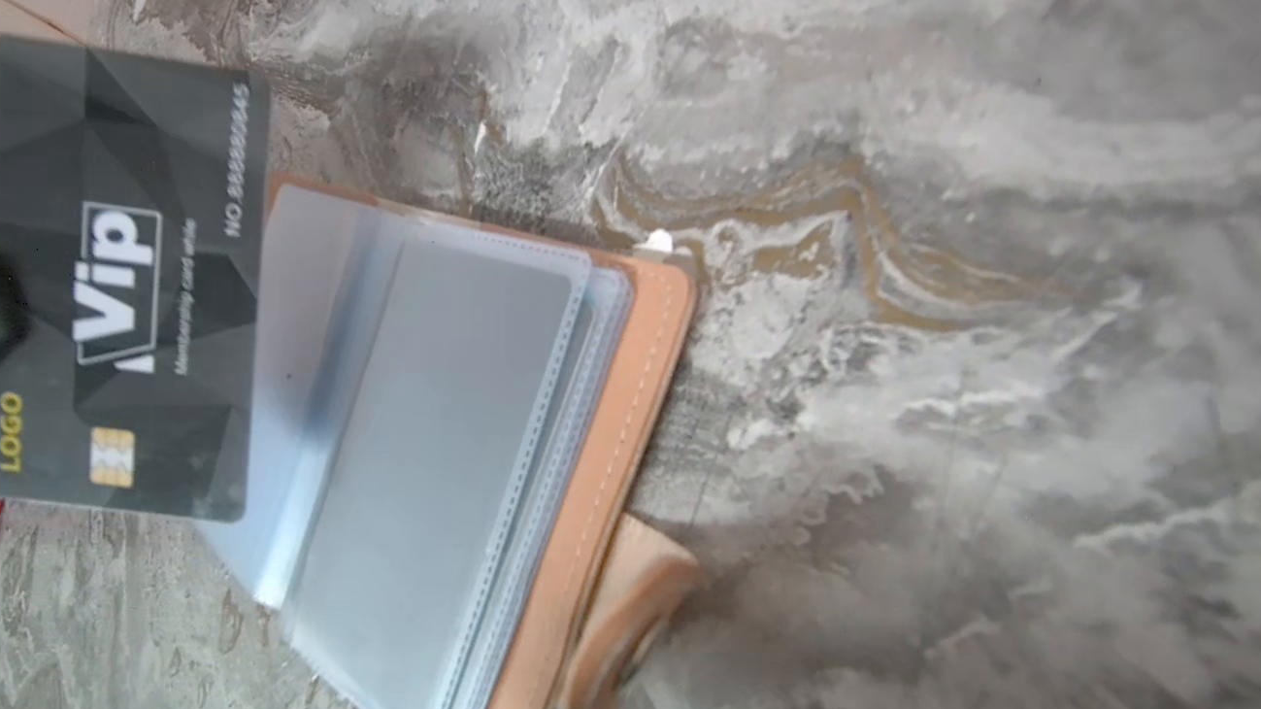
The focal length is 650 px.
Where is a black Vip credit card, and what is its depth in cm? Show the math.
Position in the image: (124, 142)
Edges: (13, 273), (257, 284)
Size in the image = sqrt((257 - 13)^2 + (284 - 273)^2) = 244 px
True size: about 4.7 cm
Depth = focal length * true size / size in the image = 650 * 4.7 / 244 = 12.5 cm
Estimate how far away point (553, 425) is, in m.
0.117
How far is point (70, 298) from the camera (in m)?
0.132
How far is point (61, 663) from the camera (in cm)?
26.3
